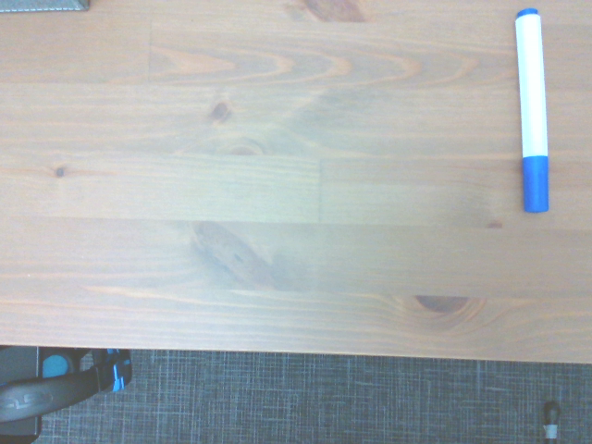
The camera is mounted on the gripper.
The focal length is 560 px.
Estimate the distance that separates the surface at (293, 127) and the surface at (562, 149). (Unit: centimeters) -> 17.6 cm
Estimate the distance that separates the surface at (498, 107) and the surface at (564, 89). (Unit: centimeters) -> 4.5 cm
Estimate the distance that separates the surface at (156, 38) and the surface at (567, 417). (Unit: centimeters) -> 97.2 cm
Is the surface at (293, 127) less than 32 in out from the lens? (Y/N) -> Y
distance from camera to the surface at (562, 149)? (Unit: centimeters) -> 36.8 cm
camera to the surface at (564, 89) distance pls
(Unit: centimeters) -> 37.0 cm
